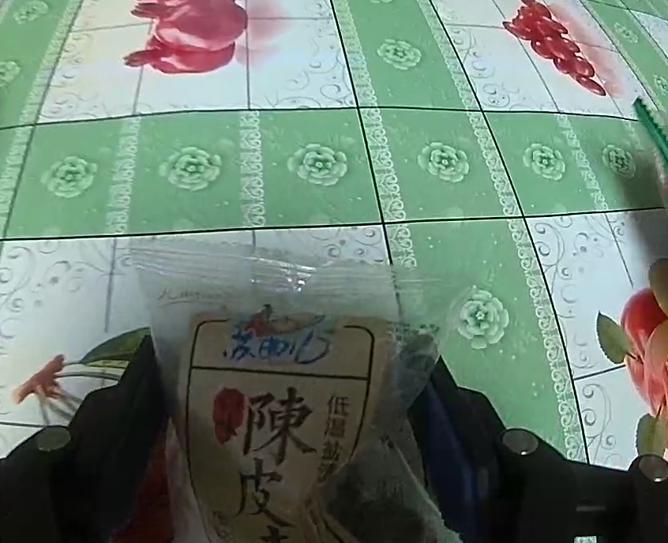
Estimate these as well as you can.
Operator: Estimate the camera's range to the spot at pixel (562, 350). A rough figure will do.
Robot: approximately 16 centimetres
Operator: Find out if the spot at pixel (151, 288) is farther than 29 centimetres from the camera
True or false?
Robot: false
Operator: I'm trying to tell which is farther from the camera, the spot at pixel (208, 355) or the spot at pixel (103, 110).
Robot: the spot at pixel (103, 110)
Operator: Between the spot at pixel (526, 159) and the spot at pixel (341, 527), what's closest to the camera?
Robot: the spot at pixel (341, 527)
Operator: How far off is the spot at pixel (658, 305) from whoever took this picture? A rough figure will do.
Robot: approximately 18 centimetres
